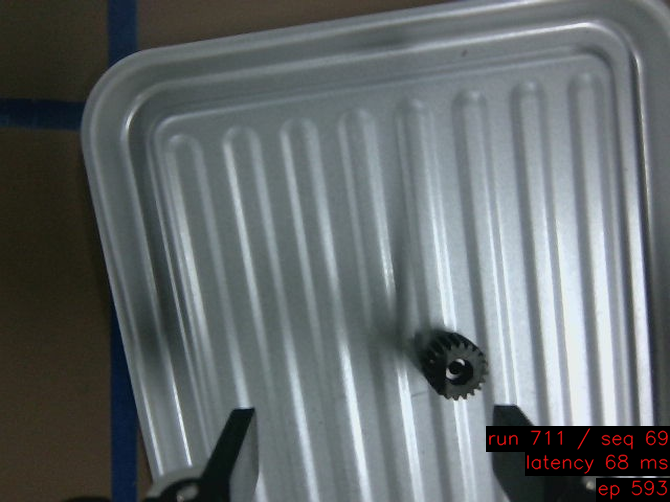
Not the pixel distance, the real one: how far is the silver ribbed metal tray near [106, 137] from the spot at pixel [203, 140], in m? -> Looks like 0.032 m.
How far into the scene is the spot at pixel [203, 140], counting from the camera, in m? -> I'd say 0.172 m.
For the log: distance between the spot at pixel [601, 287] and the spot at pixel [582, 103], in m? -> approx 0.068 m
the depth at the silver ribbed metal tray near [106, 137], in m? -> 0.166 m, roughly.
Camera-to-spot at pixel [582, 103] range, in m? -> It's about 0.172 m away.
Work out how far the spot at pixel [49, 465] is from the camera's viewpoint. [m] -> I'd say 0.189 m.
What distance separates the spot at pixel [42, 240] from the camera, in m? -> It's roughly 0.177 m from the lens.
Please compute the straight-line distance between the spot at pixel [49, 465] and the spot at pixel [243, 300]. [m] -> roughly 0.102 m
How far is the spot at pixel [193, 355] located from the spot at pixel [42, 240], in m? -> I'd say 0.069 m.
